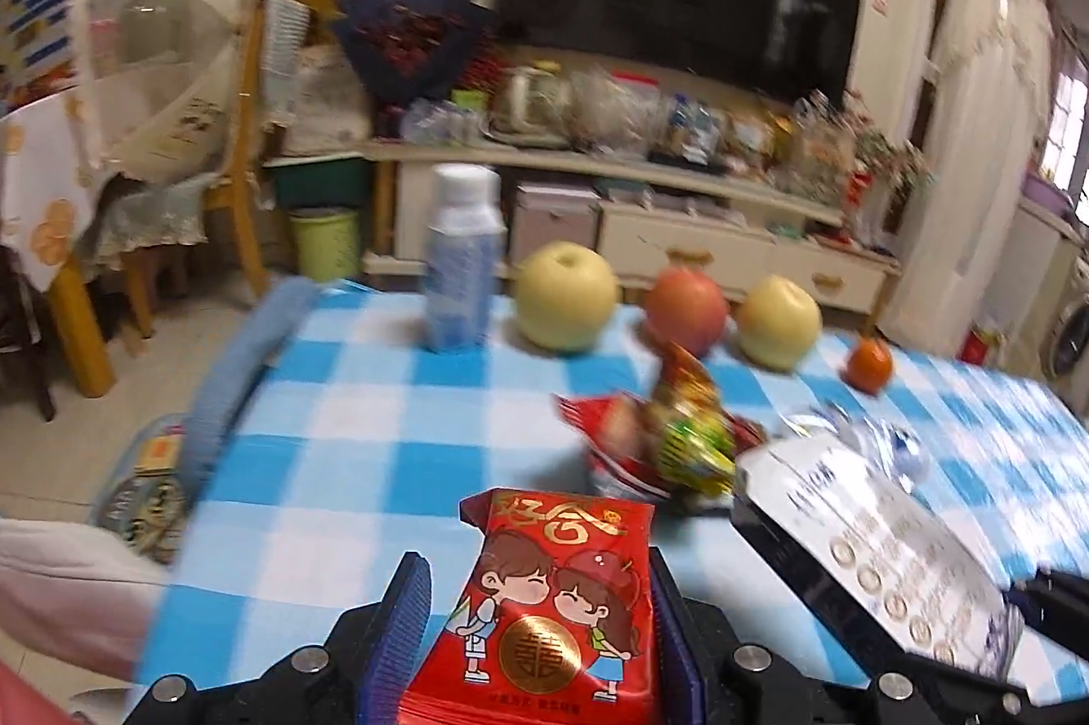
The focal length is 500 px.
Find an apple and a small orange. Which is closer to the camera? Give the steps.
Apple: pixel (564, 287), depth ≈ 35.0 cm
Small orange: pixel (868, 372), depth ≈ 39.3 cm
Compare the depths: 35.0 < 39.3
Answer: apple
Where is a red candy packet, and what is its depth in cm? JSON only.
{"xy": [541, 660], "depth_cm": 9.0}
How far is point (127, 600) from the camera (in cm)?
18.4
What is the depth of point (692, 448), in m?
0.220
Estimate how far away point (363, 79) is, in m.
1.025
